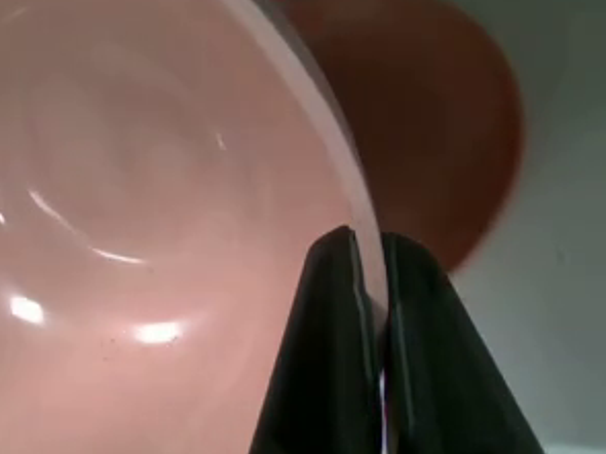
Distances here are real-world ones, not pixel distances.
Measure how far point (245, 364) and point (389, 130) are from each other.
0.155 m
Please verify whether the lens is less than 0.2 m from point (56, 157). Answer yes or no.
yes
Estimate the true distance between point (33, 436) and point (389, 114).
0.188 m
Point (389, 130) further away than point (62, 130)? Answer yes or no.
yes
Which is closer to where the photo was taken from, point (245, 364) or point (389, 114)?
point (245, 364)
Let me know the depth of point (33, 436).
0.172 m
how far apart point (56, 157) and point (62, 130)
0.008 m
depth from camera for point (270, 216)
0.152 m
